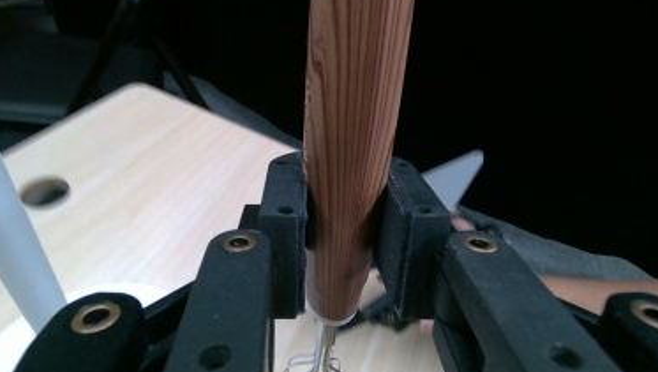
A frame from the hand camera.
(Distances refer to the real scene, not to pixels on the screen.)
[request] How far is point x=286, y=127 away from point x=367, y=66?
[reply] 149.8 cm
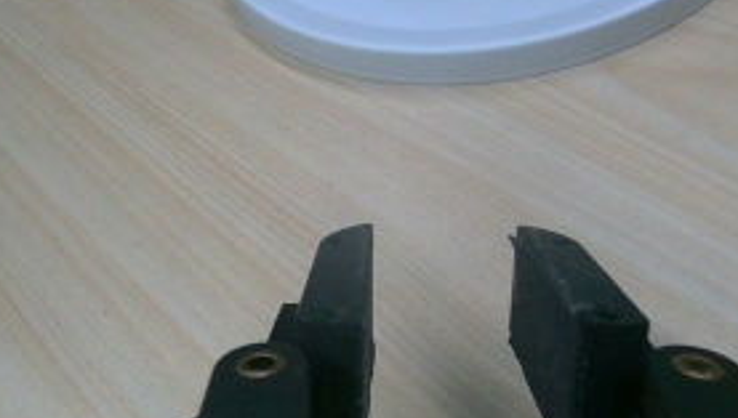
[request] How far is point x=38, y=41 away from point x=206, y=214?
[reply] 12.8 cm
